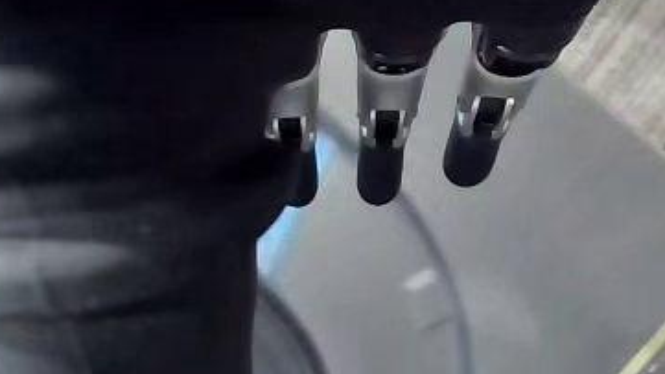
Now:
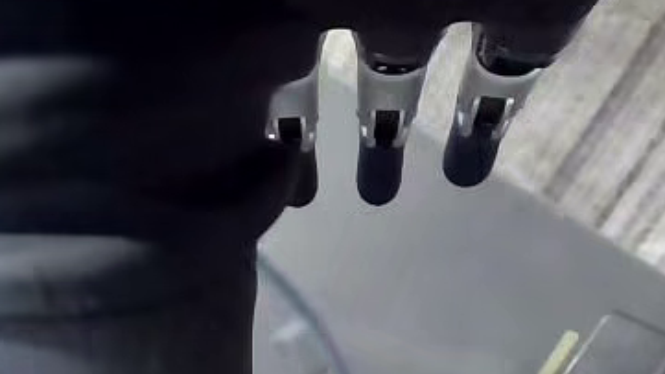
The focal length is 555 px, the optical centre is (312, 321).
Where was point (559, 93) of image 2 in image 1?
out of view
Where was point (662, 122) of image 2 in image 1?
out of view
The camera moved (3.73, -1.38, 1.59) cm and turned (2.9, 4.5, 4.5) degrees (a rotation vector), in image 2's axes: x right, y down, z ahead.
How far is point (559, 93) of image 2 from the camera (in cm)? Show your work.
In image 1: out of view, so can't triangulate
Depth: about 52.2 cm
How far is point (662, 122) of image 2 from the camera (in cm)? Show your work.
In image 1: out of view, so can't triangulate
Depth: about 44.1 cm
